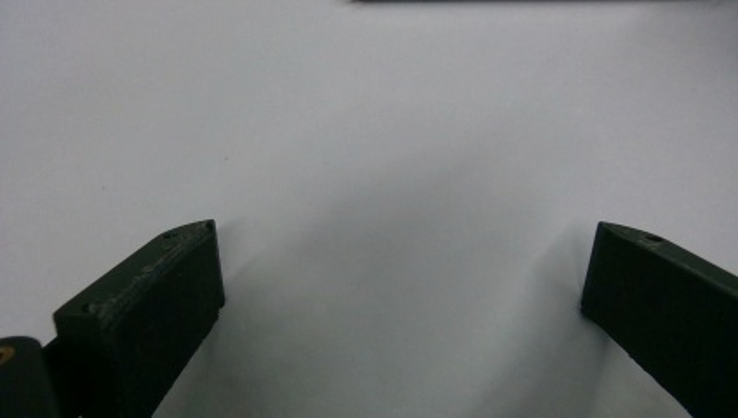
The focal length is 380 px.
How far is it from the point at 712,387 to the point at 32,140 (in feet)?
0.597

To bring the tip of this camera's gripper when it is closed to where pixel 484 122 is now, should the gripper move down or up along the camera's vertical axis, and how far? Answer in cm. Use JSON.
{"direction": "up", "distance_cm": 3.6}

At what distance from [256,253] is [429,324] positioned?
1.97 inches

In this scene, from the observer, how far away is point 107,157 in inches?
4.64

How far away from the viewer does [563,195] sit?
11.2cm

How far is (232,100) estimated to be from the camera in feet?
0.419

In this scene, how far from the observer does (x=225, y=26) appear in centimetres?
14.4

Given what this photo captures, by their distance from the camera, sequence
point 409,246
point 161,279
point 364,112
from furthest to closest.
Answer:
point 364,112
point 409,246
point 161,279

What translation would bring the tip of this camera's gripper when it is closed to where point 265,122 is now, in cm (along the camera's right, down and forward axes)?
(-4.4, -3.6, 1.0)

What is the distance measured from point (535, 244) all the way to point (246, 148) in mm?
91

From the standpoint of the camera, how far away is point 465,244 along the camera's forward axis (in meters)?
0.105

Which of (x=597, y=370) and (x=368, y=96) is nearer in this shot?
(x=597, y=370)

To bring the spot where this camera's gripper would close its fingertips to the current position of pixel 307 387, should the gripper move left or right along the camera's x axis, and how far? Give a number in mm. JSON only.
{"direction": "left", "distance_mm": 24}

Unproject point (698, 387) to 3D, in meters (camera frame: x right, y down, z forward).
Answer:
(0.055, 0.030, 0.063)

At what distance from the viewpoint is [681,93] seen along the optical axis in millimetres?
129

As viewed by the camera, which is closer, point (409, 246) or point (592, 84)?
point (409, 246)

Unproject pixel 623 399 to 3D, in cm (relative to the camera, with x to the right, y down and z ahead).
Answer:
(6.0, 4.5, 8.8)

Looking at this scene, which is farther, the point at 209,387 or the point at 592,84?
the point at 592,84

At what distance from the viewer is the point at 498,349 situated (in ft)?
0.305

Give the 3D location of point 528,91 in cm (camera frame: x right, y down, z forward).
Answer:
(5.5, -4.1, 12.9)

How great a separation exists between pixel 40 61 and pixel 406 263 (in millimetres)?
150

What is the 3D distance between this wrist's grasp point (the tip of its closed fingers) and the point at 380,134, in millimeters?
33

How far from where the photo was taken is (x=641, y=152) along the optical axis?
118 millimetres

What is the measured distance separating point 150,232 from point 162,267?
52mm

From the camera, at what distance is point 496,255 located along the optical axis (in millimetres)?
104

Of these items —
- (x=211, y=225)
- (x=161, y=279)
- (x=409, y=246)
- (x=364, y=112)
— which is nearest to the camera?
(x=161, y=279)
